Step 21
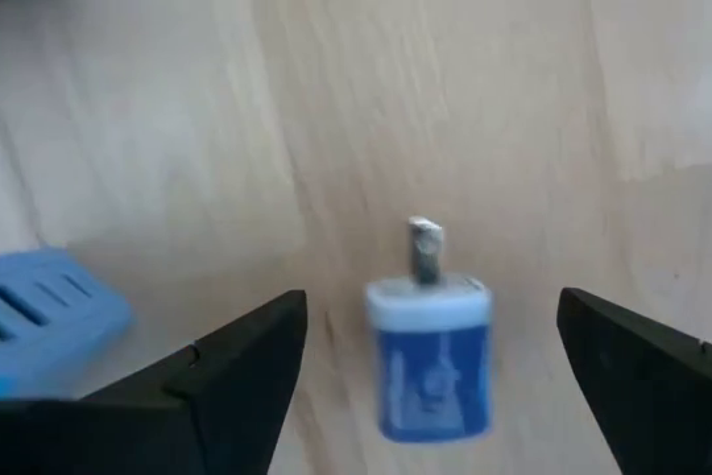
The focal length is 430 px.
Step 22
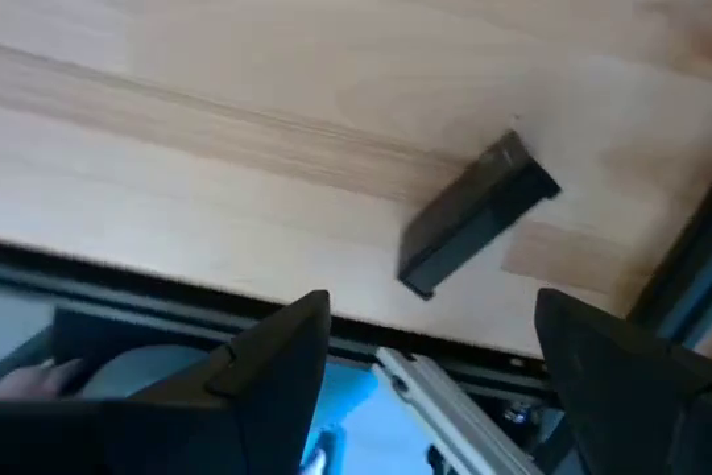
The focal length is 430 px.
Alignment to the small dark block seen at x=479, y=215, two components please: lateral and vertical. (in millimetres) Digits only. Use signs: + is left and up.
[-16, 13]

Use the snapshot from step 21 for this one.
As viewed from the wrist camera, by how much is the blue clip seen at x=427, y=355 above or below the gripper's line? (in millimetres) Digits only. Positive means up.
-6

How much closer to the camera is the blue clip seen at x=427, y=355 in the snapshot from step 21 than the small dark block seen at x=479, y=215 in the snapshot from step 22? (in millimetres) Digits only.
38

